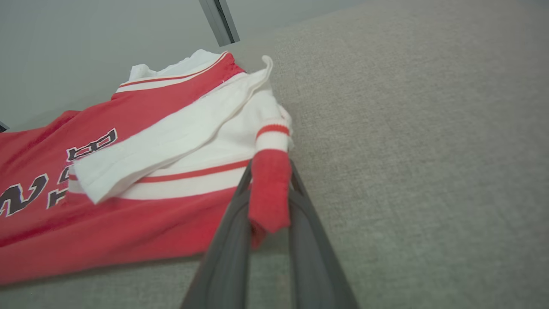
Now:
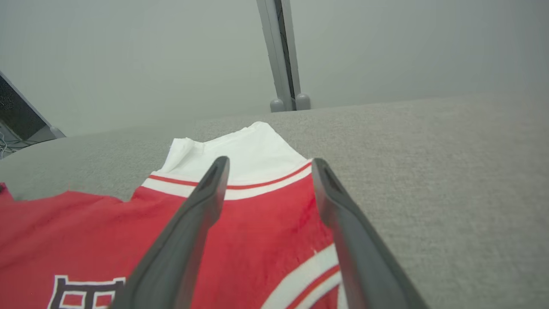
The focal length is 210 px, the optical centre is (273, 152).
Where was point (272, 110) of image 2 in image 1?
hidden
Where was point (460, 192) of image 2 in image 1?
[311, 47]
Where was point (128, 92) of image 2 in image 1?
[81, 75]
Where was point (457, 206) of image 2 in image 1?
[307, 53]
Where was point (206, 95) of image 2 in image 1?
[156, 62]
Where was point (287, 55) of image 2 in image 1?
[221, 11]
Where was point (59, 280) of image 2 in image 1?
[70, 150]
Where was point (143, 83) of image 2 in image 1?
[93, 63]
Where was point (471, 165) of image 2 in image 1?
[323, 35]
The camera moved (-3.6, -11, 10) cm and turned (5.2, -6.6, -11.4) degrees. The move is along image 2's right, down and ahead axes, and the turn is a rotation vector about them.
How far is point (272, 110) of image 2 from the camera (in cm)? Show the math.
Match in image 1: hidden, so can't triangulate
Estimated depth ≈ 58.8 cm
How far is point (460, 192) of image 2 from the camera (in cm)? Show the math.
Match in image 1: (311, 47)
Lens distortion: too large to triangulate
Estimated depth ≈ 13.8 cm
